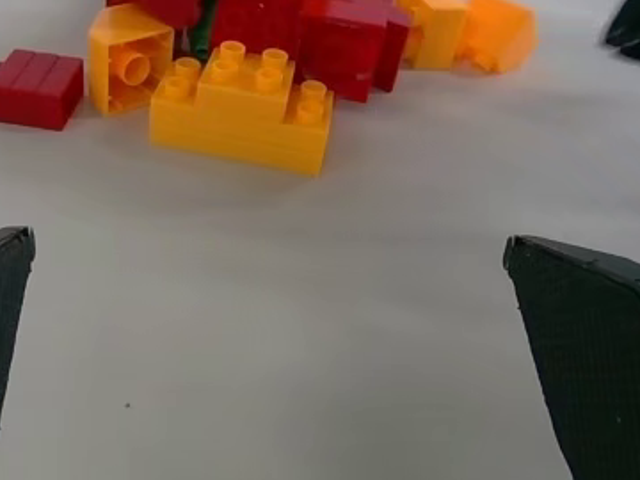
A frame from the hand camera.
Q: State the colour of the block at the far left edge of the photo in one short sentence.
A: The block at the far left edge is red.
Q: What's the range from the camera to the spot @ (207,24)? Reply in plain English.
A: Close to 25.9 cm.
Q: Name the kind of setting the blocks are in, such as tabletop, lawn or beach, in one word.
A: Tabletop
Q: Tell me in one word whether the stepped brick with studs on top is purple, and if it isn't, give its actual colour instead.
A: Yellow
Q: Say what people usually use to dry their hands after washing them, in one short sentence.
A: People usually dry their hands with a towel.
Q: Which one's nearer, pixel (146,372) or the large orange-yellow brick @ (244,105)? Reply in plain English.
A: The nearer one is pixel (146,372).
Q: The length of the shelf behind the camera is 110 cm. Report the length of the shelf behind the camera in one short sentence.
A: The shelf behind the camera is 110 cm long.
